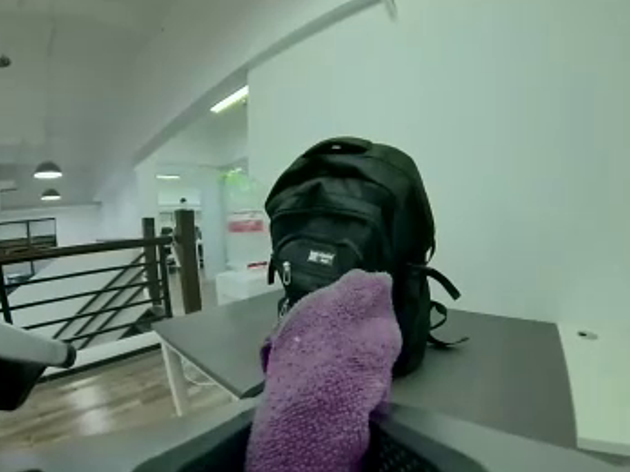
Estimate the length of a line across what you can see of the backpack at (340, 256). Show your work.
True size ≈ 32.6 cm
Opposite edges: (271, 256), (431, 256)
Apparent size = 431 − 271 = 160 px
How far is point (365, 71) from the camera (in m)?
1.07
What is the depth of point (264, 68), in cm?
149.0
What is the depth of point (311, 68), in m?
1.26
